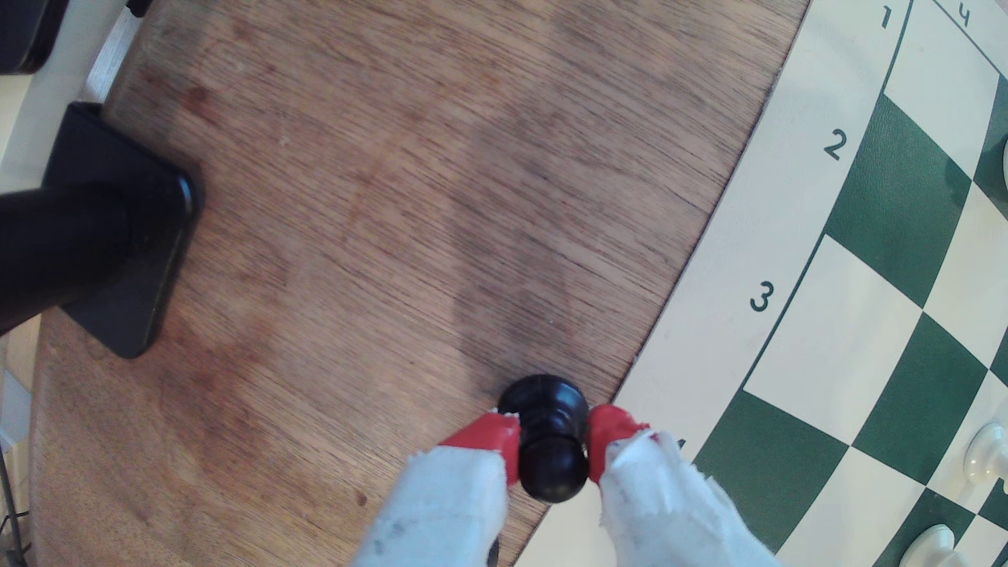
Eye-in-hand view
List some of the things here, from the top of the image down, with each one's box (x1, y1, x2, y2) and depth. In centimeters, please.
green and white chessboard: [517, 0, 1008, 567]; 12.8 cm
black clamp: [0, 103, 200, 358]; 10.4 cm

